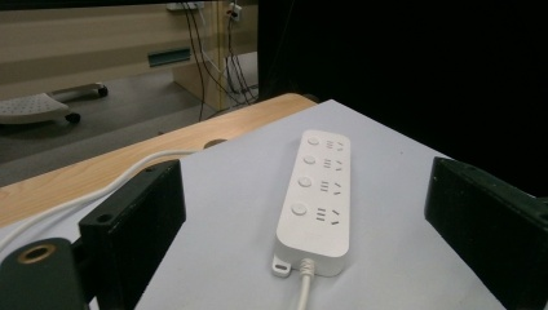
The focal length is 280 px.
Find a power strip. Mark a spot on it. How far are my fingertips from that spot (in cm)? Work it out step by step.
Where the fingertips would meet: pixel (298, 173), depth ~ 11.4 cm
Power strip: pixel (313, 231), depth ~ 25.9 cm
Forward = object depth - fingertip depth = 25.9 - 11.4 = 14.5 cm
Right of the fingertips ~ 2.6 cm
Down from the fingertips ~ 6.3 cm
Straight-line distance = sqrt(forward**2 + right**2 + down**2) = sqrt(14.5**2 + 2.6**2 + 6.3**2) = 16.0 cm
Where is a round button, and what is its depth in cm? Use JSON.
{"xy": [297, 207], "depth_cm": 27.9}
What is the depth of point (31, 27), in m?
0.996
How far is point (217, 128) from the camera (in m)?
0.477
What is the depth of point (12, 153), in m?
1.287
